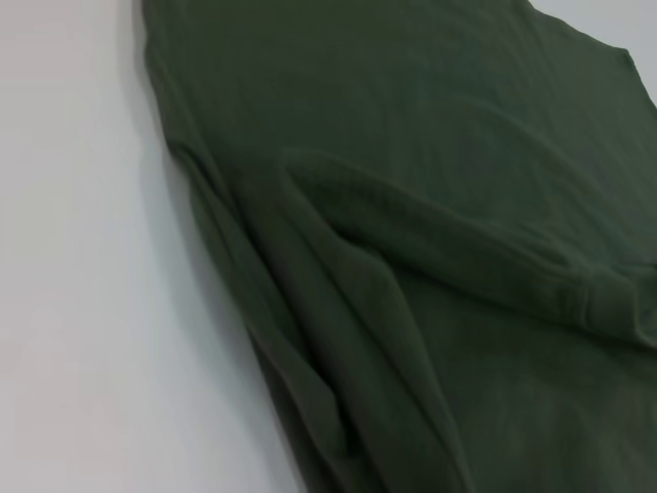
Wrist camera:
additional distance pixel (425, 194) beyond pixel (585, 471): 5.2 cm
true distance pixel (216, 388) to pixel (597, 135): 39.0 cm
which farther pixel (597, 135) or pixel (124, 467): pixel (597, 135)
deeper object, pixel (563, 145) vs pixel (216, 388): pixel (563, 145)
camera range to pixel (24, 324): 17.7 cm
